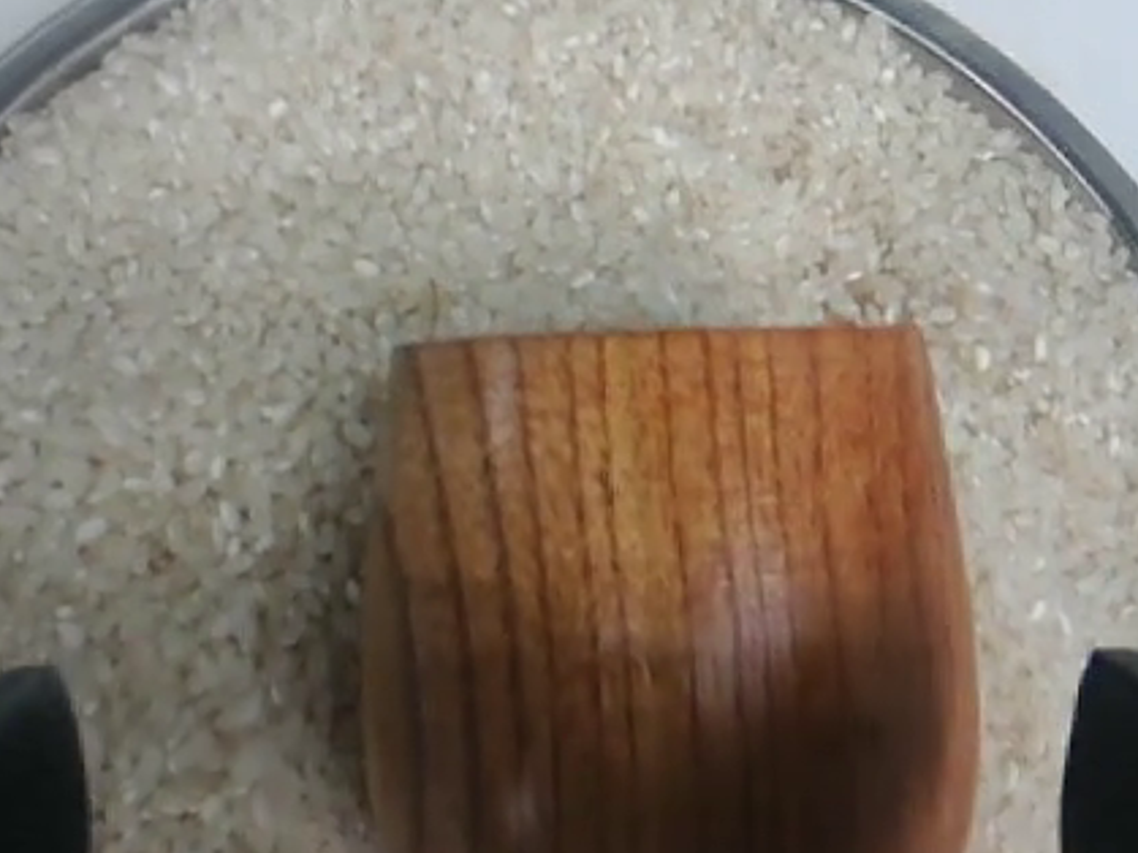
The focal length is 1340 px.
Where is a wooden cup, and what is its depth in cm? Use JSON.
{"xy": [666, 653], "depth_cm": 12.9}
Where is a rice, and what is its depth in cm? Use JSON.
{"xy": [232, 273], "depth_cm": 19.5}
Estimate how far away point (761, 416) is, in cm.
13.2
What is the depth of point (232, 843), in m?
0.177
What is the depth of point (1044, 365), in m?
0.215
